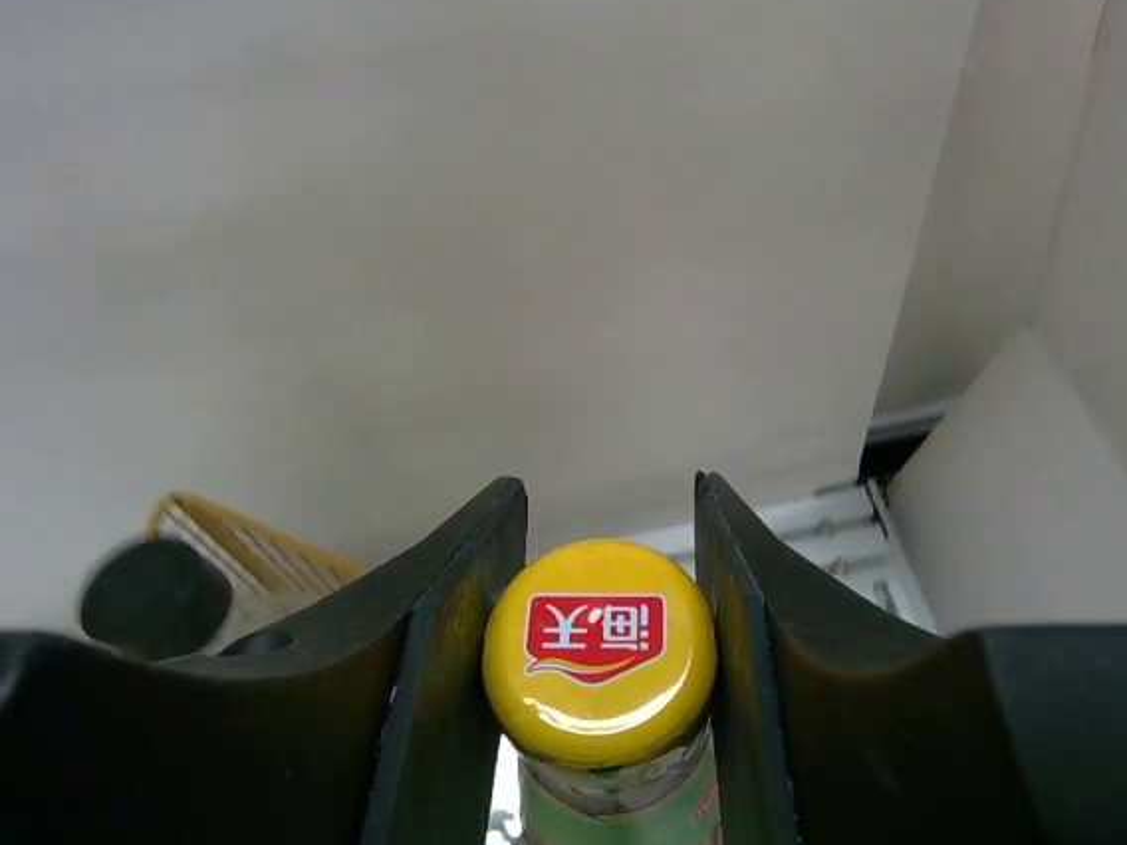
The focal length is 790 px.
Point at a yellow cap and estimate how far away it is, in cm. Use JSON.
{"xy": [602, 633], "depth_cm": 10.5}
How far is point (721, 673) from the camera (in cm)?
9.8
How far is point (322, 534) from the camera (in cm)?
47.0
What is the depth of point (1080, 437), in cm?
37.5
